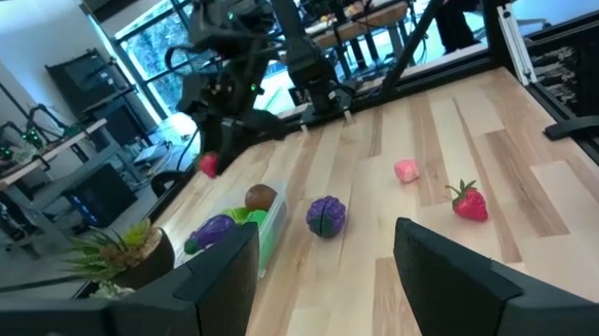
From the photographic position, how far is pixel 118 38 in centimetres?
474.7

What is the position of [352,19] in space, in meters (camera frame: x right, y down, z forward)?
(0.283, -0.800, 1.813)

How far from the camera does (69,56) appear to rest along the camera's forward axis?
430.9cm

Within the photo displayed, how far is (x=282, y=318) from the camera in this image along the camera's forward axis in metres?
0.35

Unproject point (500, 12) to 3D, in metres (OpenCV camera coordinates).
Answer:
(0.349, -0.270, 0.588)

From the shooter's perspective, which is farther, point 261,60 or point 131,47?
point 131,47

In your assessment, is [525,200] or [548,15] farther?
[548,15]

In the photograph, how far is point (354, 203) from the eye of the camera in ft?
1.54

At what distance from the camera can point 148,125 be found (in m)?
4.80

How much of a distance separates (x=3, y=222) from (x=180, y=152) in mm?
1877

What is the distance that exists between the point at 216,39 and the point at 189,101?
0.10 m

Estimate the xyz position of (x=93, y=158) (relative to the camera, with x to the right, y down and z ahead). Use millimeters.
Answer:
(-2214, -98, 3516)

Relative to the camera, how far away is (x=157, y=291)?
0.201 feet

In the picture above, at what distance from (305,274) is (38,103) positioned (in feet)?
15.59

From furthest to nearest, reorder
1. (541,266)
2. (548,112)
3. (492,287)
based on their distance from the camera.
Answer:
(548,112) → (541,266) → (492,287)

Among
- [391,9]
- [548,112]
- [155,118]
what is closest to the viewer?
[548,112]

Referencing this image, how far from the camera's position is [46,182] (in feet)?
11.00

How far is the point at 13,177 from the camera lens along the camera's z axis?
2654mm

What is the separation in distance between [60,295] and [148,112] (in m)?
3.07

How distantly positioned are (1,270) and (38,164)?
1380mm

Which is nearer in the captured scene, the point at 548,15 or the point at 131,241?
the point at 131,241

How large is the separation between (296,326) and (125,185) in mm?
3695

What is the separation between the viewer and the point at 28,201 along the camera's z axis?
297.8 centimetres
